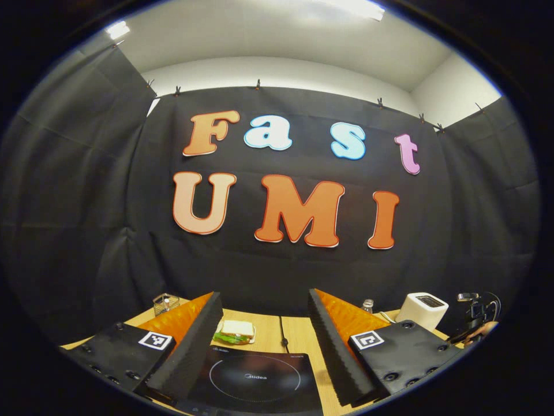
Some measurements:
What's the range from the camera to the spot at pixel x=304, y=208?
Roughly 665 mm from the viewpoint.
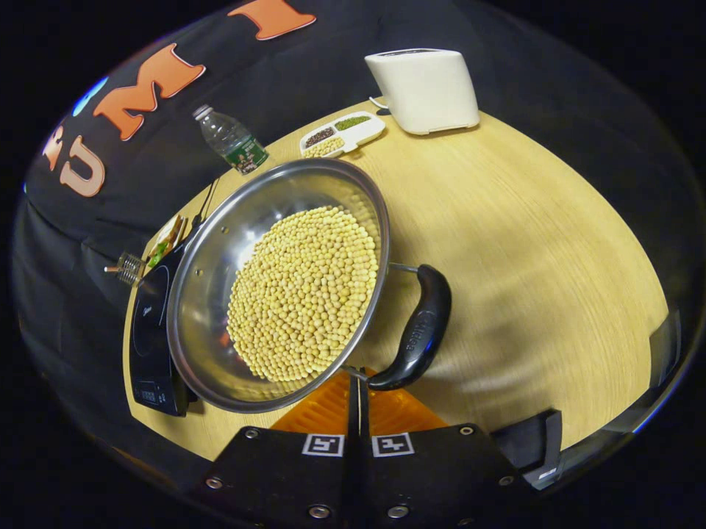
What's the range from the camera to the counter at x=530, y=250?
Roughly 156 mm from the viewpoint.
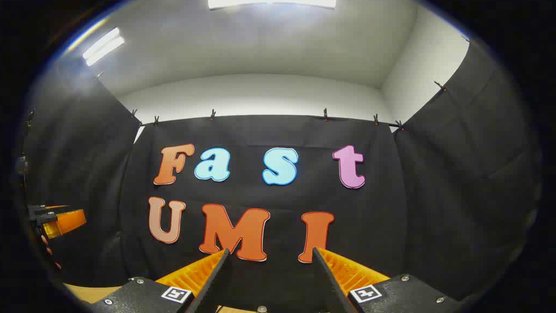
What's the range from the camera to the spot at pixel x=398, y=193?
Roughly 793 mm from the viewpoint.
